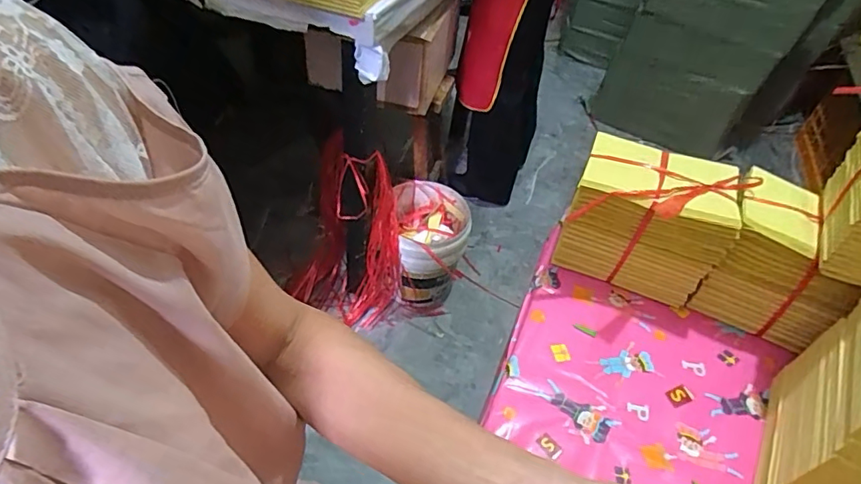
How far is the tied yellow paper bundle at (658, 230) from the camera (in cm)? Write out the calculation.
Edge pixels: (576, 187), (734, 243)
Actual span: about 19.8 cm
Span in pixels = sqrt((734 - 576)^2 + (243 - 187)^2) = 168 px
Focal length: about 530 px
Distance from the camera = focal length * actual span / span in pixels = 530 * 19.8 / 168 = 62.5 cm
